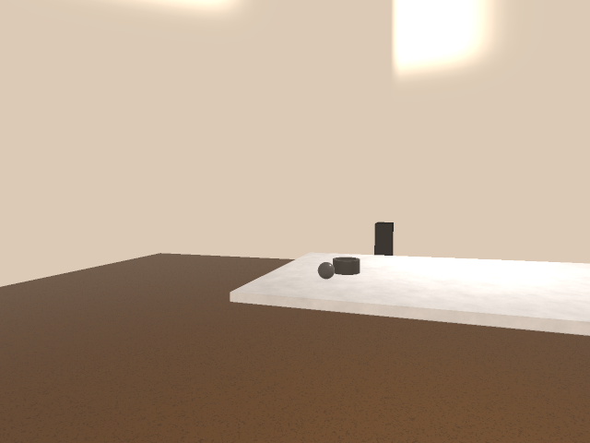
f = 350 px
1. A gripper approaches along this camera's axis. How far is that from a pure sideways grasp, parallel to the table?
3 degrees
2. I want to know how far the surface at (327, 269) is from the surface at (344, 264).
10.7 cm
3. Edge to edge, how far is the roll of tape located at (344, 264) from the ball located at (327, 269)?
5.6 cm
